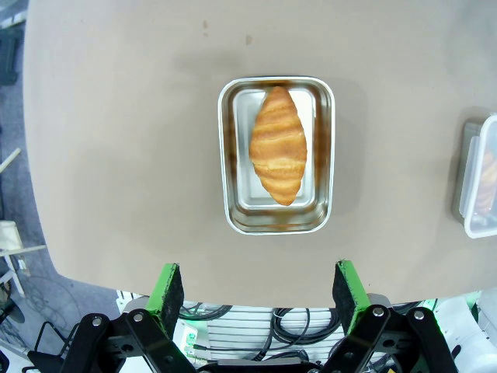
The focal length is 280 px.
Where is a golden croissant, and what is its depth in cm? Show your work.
Location: (278, 148)
Edges: (270, 194), (288, 92)
Size in pixels = sqrt((288 - 270)^2 + (194 - 92)^2) = 104 px
Real size: about 12.5 cm
Distance from the camera = focal length * real size / size in pixels = 280 * 12.5 / 104 = 33.7 cm
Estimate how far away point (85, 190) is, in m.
0.39
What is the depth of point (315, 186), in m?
0.37
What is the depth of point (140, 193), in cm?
39.0
